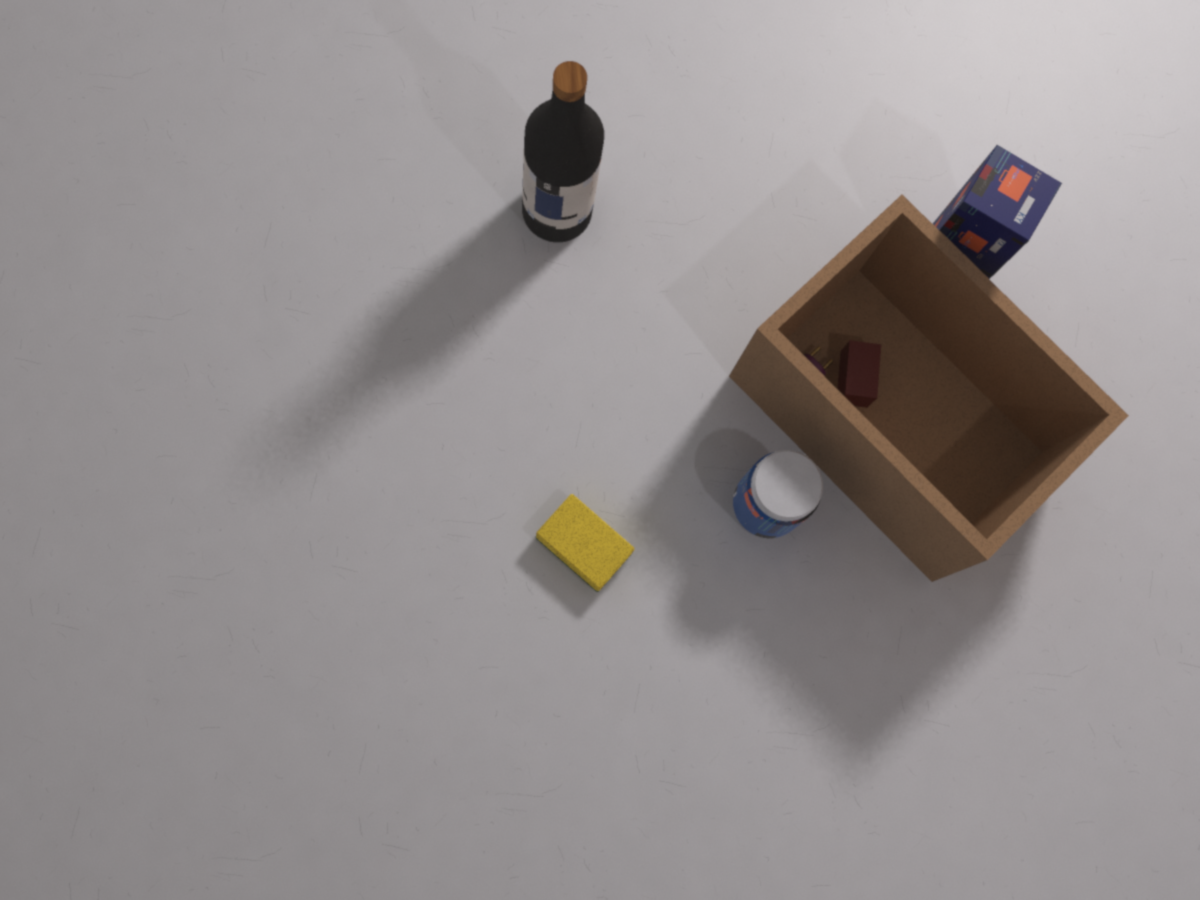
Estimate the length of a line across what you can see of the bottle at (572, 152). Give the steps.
Real size ≈ 7.3 cm
Edge pixels: (524, 145), (601, 157)
Size in pixels = √((601 - 524)² + (157 - 145)²) = 78 px
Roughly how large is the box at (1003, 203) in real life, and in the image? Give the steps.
Real size ≈ 10.5 cm
Edge pixels: (963, 253), (1033, 167)
Size in pixels = √((1033 - 963)² + (253 - 167)²) = 111 px
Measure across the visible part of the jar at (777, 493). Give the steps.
Real size ≈ 7.1 cm
Edge pixels: (752, 468), (804, 520)
Size in pixels = √((804 - 752)² + (520 - 468)²) = 74 px
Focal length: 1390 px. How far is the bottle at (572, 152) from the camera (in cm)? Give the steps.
Depth = focal length × real size / size in pixels = 1390 × 7.3 / 78 = 130.1 cm
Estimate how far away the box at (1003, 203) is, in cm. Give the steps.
Depth = focal length × real size / size in pixels = 1390 × 10.5 / 111 = 131.5 cm
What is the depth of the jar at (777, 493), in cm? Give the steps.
Depth = focal length × real size / size in pixels = 1390 × 7.1 / 74 = 133.4 cm
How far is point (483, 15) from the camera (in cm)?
153.5
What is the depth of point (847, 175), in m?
1.524
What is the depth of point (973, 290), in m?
1.336
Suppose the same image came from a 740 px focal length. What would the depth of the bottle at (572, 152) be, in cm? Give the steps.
Depth = focal length × real size / size in pixels = 740 × 7.3 / 78 = 69.3 cm
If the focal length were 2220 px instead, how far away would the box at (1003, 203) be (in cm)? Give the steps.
Depth = focal length × real size / size in pixels = 2220 × 10.5 / 111 = 210.0 cm
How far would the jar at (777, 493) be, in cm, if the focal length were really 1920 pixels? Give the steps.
Depth = focal length × real size / size in pixels = 1920 × 7.1 / 74 = 184.2 cm
